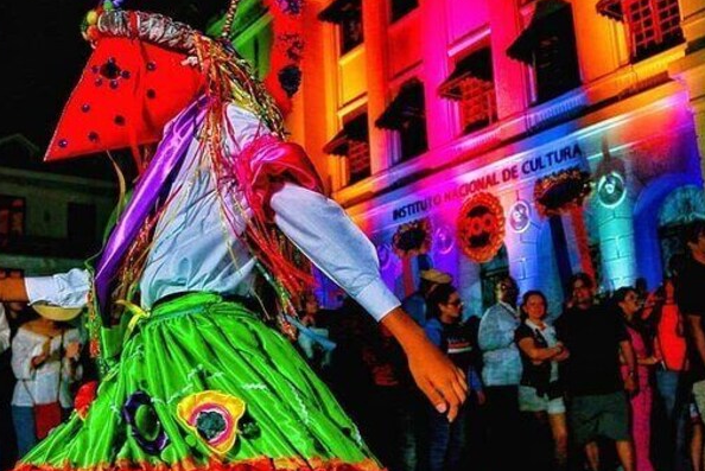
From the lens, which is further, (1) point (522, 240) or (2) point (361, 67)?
(2) point (361, 67)

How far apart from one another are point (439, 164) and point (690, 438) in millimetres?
11900

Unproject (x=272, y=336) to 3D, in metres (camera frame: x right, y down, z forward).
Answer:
(-0.21, 0.27, 2.01)

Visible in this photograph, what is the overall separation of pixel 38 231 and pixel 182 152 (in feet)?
123

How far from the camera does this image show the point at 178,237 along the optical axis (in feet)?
7.01

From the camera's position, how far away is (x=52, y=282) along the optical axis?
8.21 feet

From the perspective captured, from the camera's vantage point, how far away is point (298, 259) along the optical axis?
87.6 inches

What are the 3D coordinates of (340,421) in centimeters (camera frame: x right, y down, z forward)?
(-3, 47, 191)

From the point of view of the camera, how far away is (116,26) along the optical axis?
7.86ft

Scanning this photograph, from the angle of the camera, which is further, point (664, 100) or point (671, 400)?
point (664, 100)

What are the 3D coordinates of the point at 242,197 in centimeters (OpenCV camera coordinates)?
(-30, -11, 212)

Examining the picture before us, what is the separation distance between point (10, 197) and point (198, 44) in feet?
123

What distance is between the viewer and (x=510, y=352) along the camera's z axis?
25.0 feet

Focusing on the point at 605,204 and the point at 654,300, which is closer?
the point at 654,300

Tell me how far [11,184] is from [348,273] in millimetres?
38077

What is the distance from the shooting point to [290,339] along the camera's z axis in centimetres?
226

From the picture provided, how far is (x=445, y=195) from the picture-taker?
18.4m

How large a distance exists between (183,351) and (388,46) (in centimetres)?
1998

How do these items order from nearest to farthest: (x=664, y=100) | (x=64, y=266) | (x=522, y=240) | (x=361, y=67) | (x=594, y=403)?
(x=594, y=403), (x=664, y=100), (x=522, y=240), (x=361, y=67), (x=64, y=266)

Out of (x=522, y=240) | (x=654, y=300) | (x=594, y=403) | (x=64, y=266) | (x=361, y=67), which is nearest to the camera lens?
(x=594, y=403)

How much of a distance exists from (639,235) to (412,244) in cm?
591

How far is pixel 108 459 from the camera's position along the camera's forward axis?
172cm

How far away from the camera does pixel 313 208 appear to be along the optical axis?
1.89m
